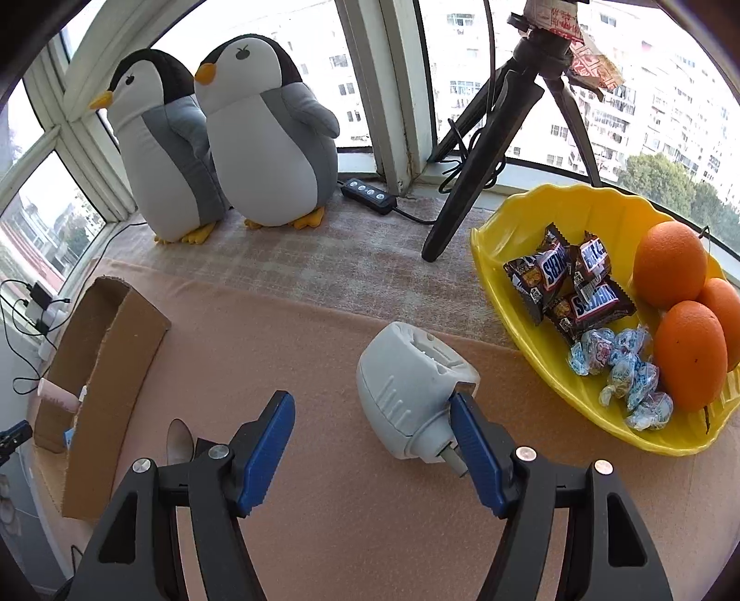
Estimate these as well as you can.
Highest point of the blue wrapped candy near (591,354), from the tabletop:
27 millimeters
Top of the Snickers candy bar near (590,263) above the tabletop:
47 millimeters
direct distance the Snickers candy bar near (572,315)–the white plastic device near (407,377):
119 millimeters
